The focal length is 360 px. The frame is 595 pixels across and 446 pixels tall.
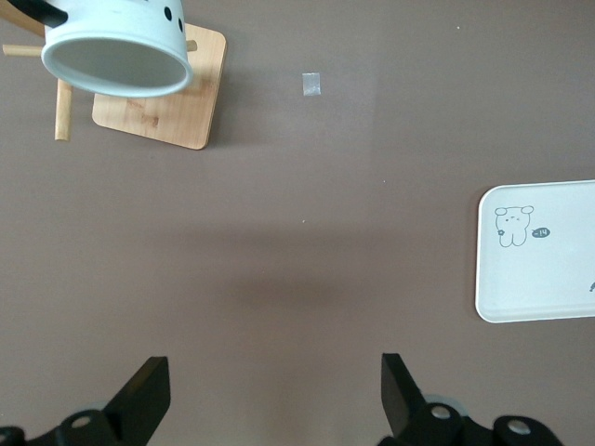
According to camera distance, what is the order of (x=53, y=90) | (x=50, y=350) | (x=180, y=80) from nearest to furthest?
(x=180, y=80), (x=53, y=90), (x=50, y=350)

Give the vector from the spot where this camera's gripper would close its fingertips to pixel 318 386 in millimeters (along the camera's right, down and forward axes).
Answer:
(40, 200, 427)

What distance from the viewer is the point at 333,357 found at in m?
0.58

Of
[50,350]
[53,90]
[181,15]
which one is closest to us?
[181,15]

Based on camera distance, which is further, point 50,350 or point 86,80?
point 50,350

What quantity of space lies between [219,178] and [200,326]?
0.23 m

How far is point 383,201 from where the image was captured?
21.17 inches

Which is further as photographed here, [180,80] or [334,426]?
[334,426]

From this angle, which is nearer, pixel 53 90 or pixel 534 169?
pixel 53 90

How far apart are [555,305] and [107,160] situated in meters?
0.73

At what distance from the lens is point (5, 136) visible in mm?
508

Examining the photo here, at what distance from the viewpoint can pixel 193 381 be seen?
0.58 m

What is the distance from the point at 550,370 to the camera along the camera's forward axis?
23.47 inches

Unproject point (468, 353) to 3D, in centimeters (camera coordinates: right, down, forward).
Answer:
(27.5, 20.8, 58.7)

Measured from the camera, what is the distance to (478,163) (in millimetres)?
530

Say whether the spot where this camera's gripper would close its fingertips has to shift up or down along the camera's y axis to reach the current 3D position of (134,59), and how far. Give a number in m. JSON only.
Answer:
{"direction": "up", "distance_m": 0.193}

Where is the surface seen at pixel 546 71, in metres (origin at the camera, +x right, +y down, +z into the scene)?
(0.350, -0.222, 0.508)

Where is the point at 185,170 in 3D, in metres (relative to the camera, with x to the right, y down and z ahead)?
(-0.167, -0.082, 0.523)

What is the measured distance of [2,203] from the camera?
52.5 cm

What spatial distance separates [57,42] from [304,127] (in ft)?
1.11

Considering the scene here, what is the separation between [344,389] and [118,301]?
389 mm

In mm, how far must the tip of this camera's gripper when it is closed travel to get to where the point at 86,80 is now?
256

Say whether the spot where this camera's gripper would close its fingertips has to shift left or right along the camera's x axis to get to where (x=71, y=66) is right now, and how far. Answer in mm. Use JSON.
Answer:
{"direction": "left", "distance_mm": 152}

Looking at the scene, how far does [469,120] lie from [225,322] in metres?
0.48

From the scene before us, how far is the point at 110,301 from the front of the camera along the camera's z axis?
1.827ft

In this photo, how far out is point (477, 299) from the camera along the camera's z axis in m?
0.57

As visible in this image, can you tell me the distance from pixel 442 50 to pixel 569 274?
400 millimetres
